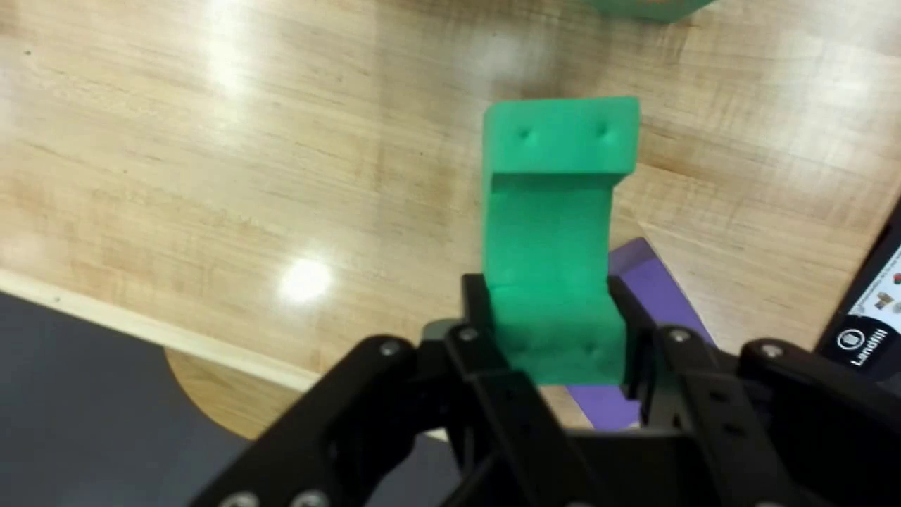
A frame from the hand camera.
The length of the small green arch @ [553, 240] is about 0.077 m.
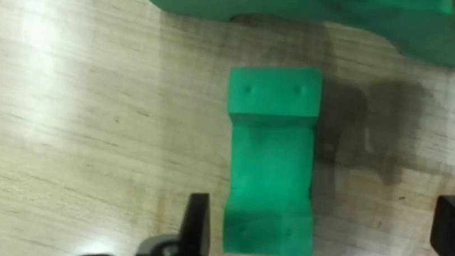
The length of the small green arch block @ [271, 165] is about 0.076 m.
